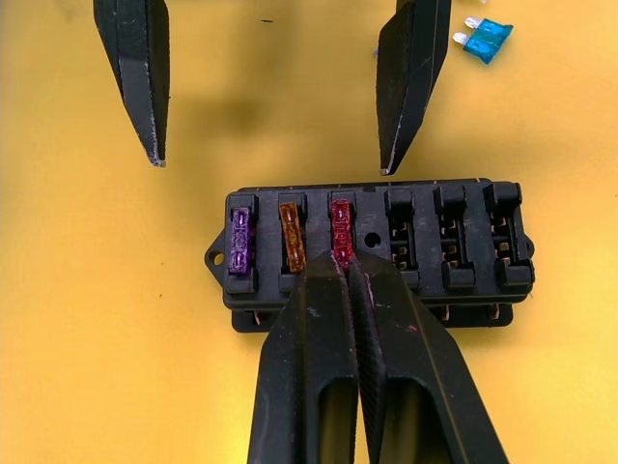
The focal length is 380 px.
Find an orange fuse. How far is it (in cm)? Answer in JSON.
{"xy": [291, 237], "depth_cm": 11.2}
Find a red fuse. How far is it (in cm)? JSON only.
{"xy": [341, 228], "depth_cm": 11.1}
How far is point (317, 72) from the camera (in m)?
0.157
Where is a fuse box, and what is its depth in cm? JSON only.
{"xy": [372, 215], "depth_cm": 11.5}
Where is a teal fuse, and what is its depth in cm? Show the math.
Position in the image: (486, 40)
Endpoints: (466, 23), (501, 46)
Size in the image = √((501 − 466)² + (46 − 23)²) = 42 px
Real size ≈ 1.8 cm
Distance from the camera = focal length × real size / size in the image = 380 × 1.8 / 42 = 16.3 cm
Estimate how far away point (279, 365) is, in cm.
6.2
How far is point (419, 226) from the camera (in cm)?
11.3
